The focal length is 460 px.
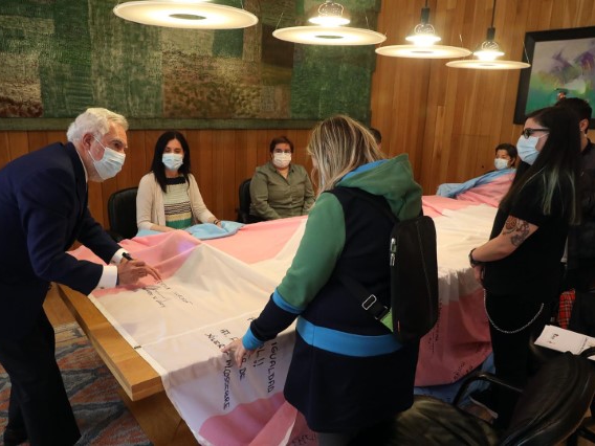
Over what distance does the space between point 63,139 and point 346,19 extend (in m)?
2.43

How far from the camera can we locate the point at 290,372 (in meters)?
1.39

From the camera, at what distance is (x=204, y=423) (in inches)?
56.1

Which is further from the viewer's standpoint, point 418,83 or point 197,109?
point 418,83

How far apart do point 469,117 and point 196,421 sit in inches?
185

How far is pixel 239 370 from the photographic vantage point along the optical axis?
1453 millimetres

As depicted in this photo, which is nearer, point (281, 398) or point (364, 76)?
point (281, 398)

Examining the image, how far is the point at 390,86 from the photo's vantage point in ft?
17.3

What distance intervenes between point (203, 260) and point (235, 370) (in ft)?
2.12

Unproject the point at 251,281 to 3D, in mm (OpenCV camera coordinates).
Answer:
(-186, 238, 1864)

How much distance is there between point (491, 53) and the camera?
2.98 metres

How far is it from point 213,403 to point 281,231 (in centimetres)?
126

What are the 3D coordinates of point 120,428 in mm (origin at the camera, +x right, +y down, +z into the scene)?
(-790, 921, 2034)

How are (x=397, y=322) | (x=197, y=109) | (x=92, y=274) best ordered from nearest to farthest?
(x=397, y=322)
(x=92, y=274)
(x=197, y=109)

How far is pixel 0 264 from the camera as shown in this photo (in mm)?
1466

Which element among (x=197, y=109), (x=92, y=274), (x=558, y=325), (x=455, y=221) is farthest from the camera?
(x=197, y=109)

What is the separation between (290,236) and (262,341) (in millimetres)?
1178

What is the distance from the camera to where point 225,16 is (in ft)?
5.55

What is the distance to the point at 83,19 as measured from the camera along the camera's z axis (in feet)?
10.6

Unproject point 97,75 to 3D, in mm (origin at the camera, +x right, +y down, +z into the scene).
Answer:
(-1489, -1098, 3388)

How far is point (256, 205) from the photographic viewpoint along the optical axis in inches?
140

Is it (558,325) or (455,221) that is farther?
(455,221)

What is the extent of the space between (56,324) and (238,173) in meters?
2.11
